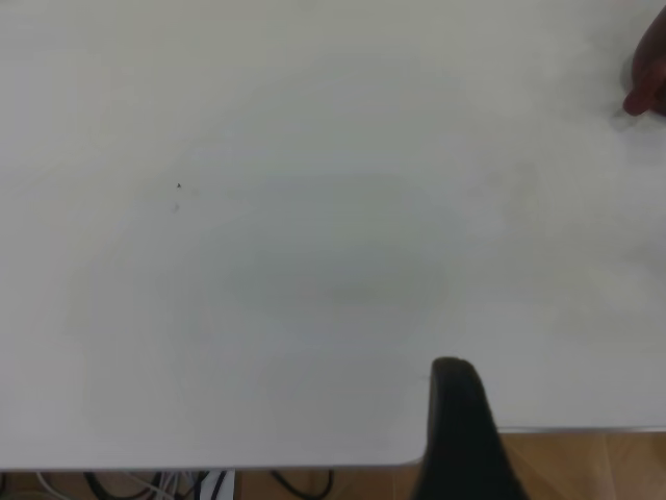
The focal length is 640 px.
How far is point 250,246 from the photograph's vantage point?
527 millimetres

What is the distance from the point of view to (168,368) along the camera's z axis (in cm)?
48.5

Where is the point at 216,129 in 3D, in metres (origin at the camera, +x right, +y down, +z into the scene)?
(-0.111, -0.116, 0.578)

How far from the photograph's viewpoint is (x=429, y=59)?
1.991ft

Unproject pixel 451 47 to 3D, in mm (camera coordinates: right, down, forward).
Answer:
(106, -201, 613)

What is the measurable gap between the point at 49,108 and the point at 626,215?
517 mm

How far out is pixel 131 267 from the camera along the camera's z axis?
0.52 meters

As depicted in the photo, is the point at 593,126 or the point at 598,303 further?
the point at 593,126

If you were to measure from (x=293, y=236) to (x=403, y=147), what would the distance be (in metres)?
0.13

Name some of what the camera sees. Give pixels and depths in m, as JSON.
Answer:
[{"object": "cup", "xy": [650, 73], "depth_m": 0.524}]

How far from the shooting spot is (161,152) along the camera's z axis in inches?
22.38

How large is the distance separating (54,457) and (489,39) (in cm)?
51.9

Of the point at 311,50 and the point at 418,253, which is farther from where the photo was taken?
the point at 311,50

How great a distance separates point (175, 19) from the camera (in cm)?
63.6

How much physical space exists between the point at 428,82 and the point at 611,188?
0.19 m

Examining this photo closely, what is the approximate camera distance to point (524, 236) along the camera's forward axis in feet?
1.72

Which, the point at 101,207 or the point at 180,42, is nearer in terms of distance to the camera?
the point at 101,207

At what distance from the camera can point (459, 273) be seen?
512mm
